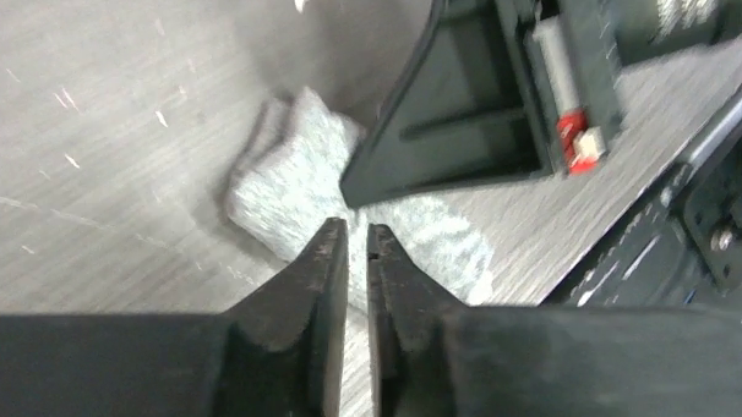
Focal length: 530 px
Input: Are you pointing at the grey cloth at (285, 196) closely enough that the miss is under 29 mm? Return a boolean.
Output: false
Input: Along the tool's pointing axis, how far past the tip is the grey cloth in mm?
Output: about 37 mm
